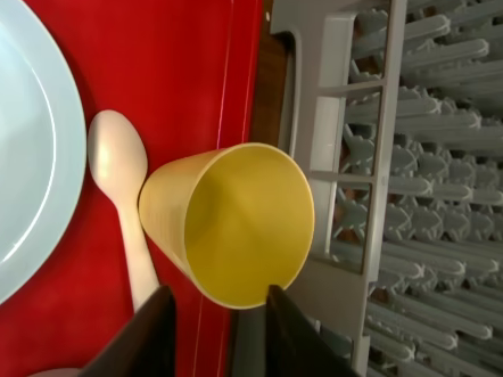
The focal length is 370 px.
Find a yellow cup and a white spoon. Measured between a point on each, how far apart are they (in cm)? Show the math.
Yellow cup: at (227, 204), depth ~ 23.3 cm
White spoon: at (117, 156), depth ~ 20.9 cm
Gap across the image ~ 6.8 cm
Depth gap = 23.3 - 20.9 = 2.4 cm
Distance = sqrt(gap across the image**2 + depth gap**2) = sqrt(6.8**2 + 2.4**2) = 7.2 cm
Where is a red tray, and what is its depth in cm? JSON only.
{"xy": [153, 27], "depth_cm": 22.7}
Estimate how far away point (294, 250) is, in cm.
19.3
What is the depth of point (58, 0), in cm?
19.9
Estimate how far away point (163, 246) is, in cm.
18.4
